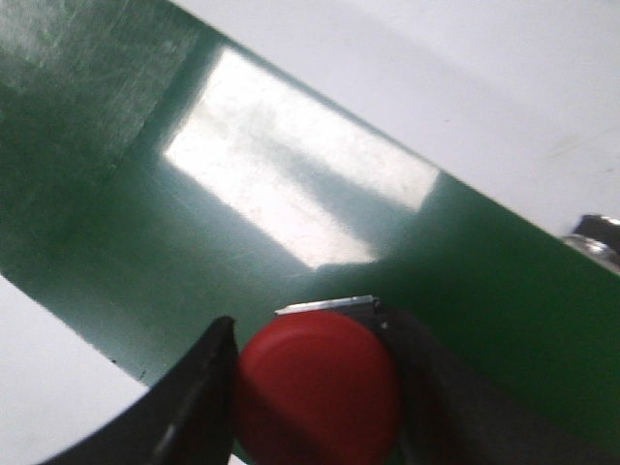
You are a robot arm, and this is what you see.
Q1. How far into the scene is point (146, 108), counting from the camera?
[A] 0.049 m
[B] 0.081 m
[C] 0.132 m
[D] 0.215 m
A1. D

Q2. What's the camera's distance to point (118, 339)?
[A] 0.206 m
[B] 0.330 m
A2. A

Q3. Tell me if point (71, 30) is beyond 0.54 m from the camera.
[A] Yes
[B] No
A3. B

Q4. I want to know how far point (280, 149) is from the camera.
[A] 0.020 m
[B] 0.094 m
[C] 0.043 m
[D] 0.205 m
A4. D

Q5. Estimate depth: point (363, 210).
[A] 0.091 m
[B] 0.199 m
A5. B

